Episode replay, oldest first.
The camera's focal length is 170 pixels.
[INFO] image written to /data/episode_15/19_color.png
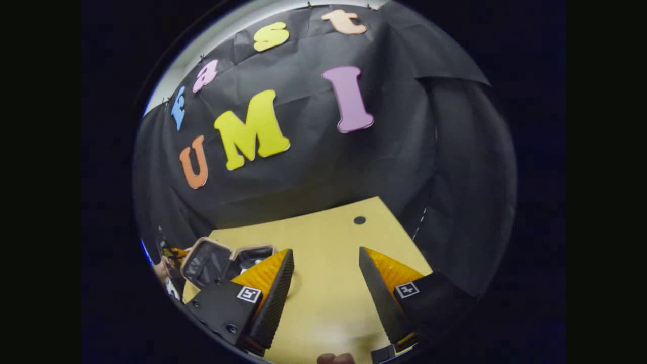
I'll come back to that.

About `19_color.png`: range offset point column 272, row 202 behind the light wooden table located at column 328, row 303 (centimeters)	39.0
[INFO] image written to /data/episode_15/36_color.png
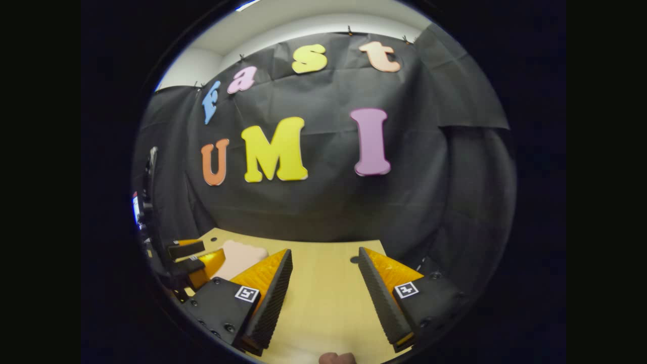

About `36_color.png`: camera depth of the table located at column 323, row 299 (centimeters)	47.0
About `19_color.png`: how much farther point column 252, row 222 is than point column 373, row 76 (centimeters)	36.3
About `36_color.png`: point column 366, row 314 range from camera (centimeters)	37.6
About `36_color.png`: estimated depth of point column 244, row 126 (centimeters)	67.3
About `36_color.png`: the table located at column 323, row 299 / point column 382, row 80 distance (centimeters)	99.8
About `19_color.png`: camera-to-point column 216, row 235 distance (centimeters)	84.1
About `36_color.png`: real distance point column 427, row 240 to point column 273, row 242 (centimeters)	82.4
